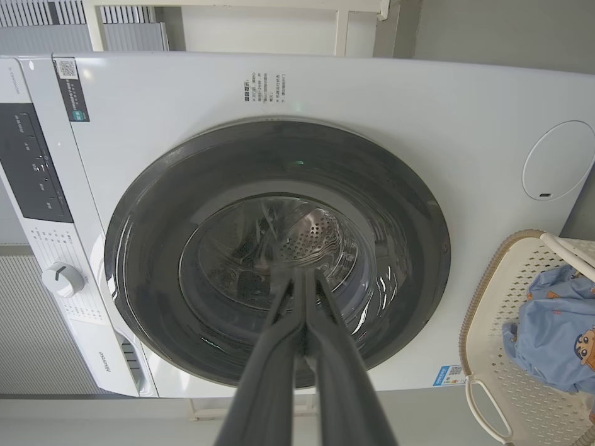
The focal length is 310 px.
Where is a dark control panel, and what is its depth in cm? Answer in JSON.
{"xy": [26, 164], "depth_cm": 36.5}
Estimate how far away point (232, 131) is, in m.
0.327
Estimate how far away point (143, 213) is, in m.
0.369
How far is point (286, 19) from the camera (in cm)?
102.1
